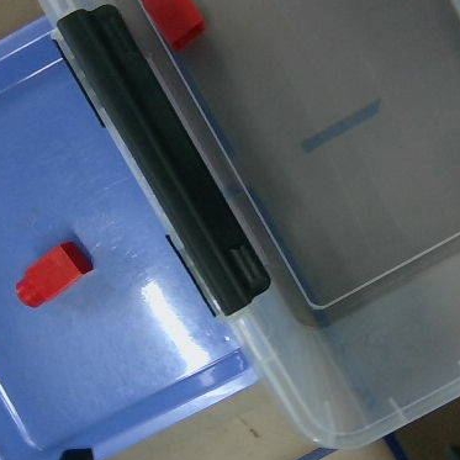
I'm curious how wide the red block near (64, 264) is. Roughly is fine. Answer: About 32 mm, judging by the image.
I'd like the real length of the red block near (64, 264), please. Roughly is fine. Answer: Looks like 61 mm.
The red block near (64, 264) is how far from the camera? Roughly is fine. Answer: Approximately 456 mm.
